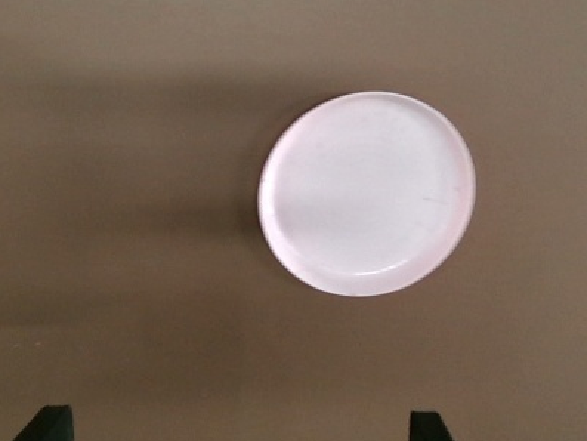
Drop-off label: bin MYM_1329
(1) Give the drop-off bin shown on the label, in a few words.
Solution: Bin MYM_1329
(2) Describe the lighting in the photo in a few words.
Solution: Dim, with soft shadows
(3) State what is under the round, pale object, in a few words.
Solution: A plain brown surface
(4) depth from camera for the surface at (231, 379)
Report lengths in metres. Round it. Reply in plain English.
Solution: Looks like 0.57 m.
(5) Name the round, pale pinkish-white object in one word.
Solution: Plate
